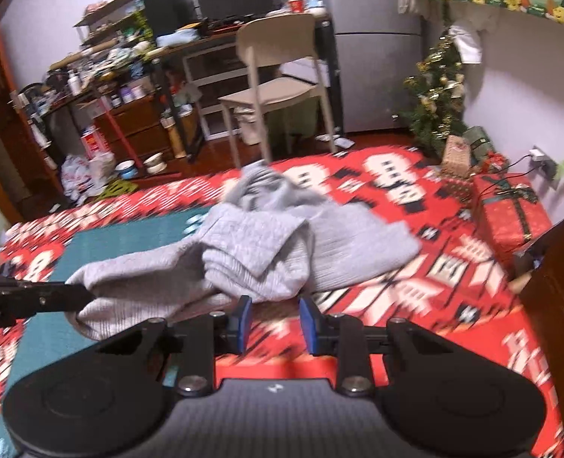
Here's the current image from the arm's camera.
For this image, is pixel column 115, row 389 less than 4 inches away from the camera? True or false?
true
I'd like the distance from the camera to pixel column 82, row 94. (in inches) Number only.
54.6
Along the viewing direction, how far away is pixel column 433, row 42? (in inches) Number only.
41.4
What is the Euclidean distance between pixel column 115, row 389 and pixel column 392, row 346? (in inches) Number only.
3.0
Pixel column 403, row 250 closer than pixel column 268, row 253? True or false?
false
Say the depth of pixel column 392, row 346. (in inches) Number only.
2.9
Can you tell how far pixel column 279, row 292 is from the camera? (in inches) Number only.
8.0
